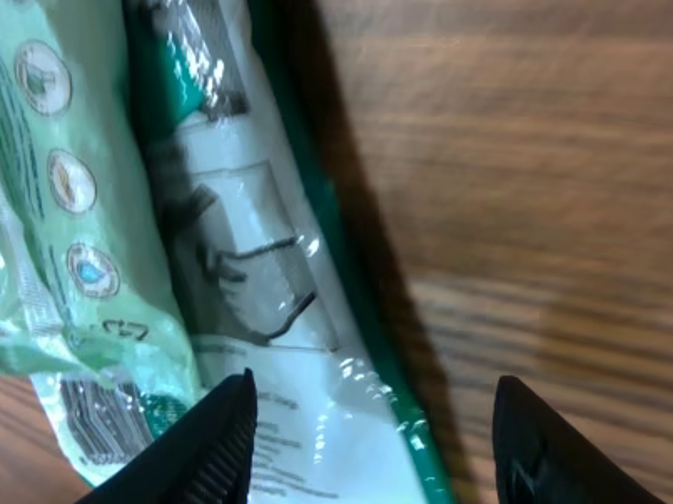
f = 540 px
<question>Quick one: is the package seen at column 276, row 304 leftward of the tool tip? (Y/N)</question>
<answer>Y</answer>
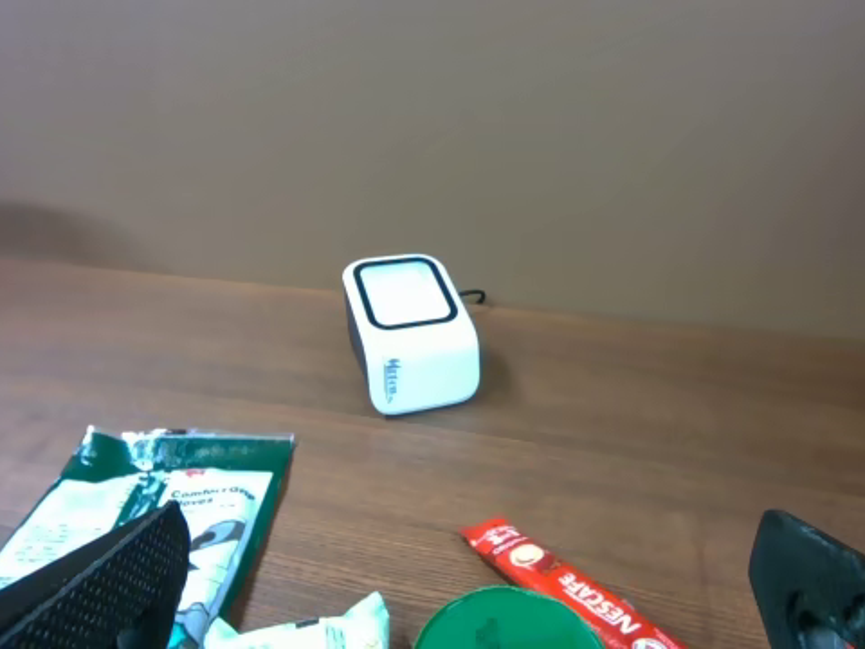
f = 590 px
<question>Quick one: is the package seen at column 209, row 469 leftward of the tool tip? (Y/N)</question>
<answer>Y</answer>
